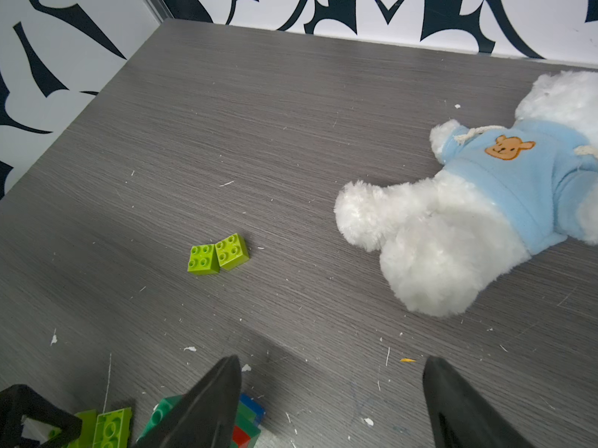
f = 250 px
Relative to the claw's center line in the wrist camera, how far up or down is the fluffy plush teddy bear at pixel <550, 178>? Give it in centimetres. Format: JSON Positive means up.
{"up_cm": 3.1}
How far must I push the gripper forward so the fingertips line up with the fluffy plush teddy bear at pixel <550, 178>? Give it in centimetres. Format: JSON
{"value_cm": 13.3}
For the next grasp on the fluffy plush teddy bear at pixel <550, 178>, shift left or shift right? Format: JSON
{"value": "right"}
